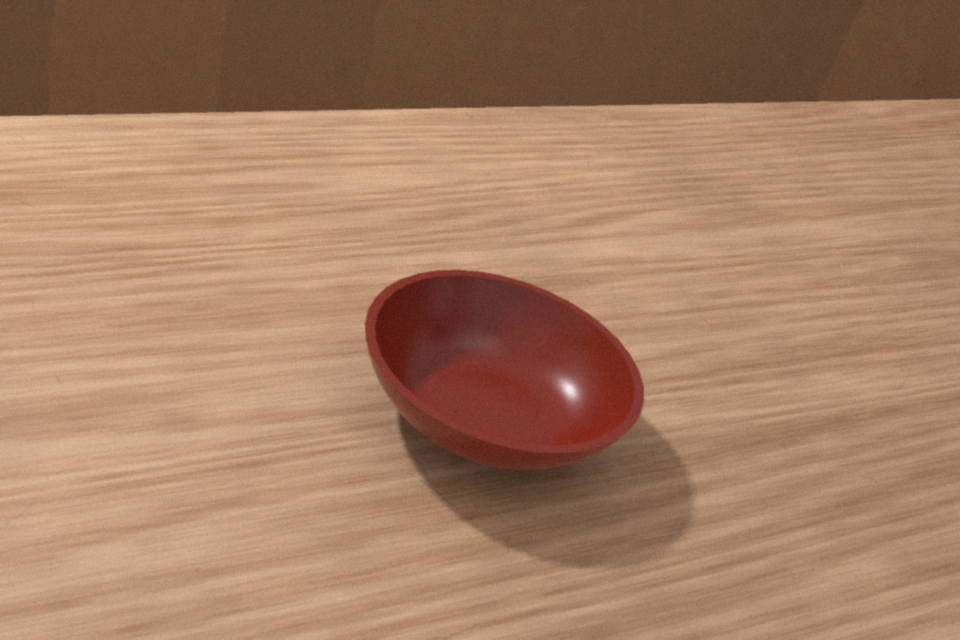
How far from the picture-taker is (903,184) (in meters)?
0.694

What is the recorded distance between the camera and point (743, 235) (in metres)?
0.613

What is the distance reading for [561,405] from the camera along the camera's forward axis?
47.9 cm

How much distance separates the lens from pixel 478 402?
0.470m

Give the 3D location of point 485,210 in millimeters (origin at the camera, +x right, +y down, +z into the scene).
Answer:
(2, -40, 572)

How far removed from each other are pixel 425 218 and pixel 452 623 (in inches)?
7.59

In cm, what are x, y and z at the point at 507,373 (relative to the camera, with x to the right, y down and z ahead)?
(0.8, 1.6, 48.7)

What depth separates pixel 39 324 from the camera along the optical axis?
1.471ft

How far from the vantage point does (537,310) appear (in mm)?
493

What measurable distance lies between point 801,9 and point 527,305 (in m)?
0.515

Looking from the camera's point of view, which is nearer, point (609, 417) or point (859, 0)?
point (609, 417)

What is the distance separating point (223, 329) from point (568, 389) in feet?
0.346

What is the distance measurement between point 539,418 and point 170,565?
0.426ft

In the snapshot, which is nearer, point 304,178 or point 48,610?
point 48,610

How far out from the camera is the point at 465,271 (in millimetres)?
490

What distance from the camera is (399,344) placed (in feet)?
1.546

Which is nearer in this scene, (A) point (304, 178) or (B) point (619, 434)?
(B) point (619, 434)
